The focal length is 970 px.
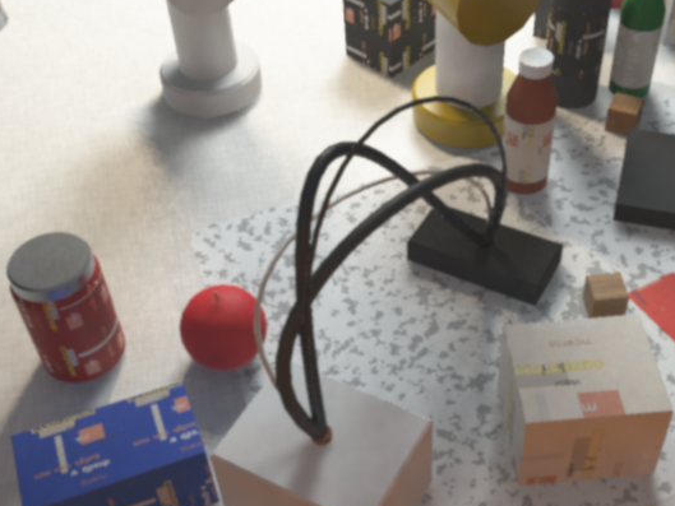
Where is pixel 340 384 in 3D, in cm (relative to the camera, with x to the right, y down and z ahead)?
(0.2, 9.4, 69.4)

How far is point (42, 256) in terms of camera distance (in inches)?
29.87

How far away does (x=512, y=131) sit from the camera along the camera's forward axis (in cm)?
90.2

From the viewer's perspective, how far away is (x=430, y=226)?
88.6 cm

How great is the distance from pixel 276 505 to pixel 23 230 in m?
0.443

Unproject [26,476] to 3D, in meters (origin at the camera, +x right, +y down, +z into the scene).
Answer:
(-0.216, 0.155, 0.676)

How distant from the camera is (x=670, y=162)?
934 mm

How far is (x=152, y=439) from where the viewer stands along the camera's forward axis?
69.1 cm

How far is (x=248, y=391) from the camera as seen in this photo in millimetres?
798

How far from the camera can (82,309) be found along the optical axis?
29.82 inches

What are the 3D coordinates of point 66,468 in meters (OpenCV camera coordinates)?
(-0.189, 0.150, 0.678)

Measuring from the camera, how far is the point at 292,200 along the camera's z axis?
0.962 m

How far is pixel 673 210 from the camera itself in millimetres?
887

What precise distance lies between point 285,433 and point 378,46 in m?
0.552

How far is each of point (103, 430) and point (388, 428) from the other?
0.206 metres
